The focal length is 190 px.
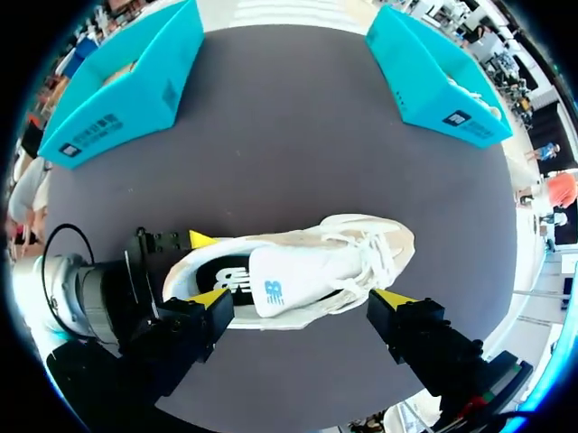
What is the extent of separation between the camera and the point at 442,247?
288 millimetres

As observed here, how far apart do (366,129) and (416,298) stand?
0.304m

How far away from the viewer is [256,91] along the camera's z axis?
25.3cm

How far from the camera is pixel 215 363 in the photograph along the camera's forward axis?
0.703 feet

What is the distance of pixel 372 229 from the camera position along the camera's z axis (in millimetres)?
187

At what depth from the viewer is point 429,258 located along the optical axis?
28.1 cm

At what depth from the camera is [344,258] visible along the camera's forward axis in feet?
0.553

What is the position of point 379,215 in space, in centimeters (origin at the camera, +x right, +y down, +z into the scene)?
(11.7, -1.0, 26.9)

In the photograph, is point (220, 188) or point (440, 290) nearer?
point (220, 188)

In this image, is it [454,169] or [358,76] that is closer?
[358,76]

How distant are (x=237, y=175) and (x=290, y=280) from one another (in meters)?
0.161

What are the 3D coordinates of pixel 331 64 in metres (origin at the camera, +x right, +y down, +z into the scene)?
(0.060, -0.315, 0.280)

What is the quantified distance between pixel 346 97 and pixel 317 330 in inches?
15.00

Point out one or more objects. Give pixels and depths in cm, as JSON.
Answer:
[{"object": "tongue", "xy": [289, 284], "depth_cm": 15.4}]

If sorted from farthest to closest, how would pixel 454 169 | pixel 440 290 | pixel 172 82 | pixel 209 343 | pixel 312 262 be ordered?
pixel 454 169 → pixel 440 290 → pixel 172 82 → pixel 312 262 → pixel 209 343

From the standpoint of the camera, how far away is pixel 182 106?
23.3 centimetres

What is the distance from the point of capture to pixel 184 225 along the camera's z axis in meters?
0.225

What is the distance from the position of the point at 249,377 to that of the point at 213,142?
1.211 feet
